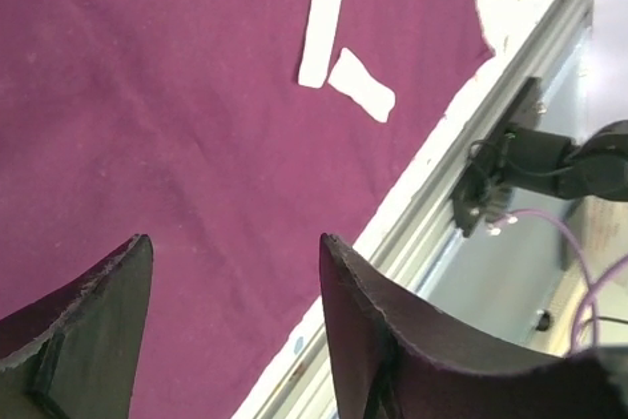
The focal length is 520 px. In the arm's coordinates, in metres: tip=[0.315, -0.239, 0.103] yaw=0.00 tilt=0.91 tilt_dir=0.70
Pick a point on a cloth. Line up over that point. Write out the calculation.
Cloth: pixel (68, 20)
Spot straight below the gripper: (87, 168)
Error right in the picture ≈ -0.002 m
Error up in the picture ≈ 0.057 m
Picture right, in the arm's axes = (cos(yaw), sin(yaw)) = (cos(0.00), sin(0.00)) = (1.000, 0.000)
Picture up, in the arm's axes = (-sin(yaw), cos(yaw)) = (0.000, 1.000)
Move = error right * picture right + error up * picture up = -0.002 * (1.000, 0.000) + 0.057 * (0.000, 1.000) = (-0.002, 0.057) m
New position = tip + move = (0.315, -0.239) + (-0.002, 0.057) = (0.313, -0.182) m
Length of the move = sqrt((-0.002)^2 + 0.057^2) = 0.057 m
Already lined up (within 0.02 m)? 0.057 >= 0.02, so no
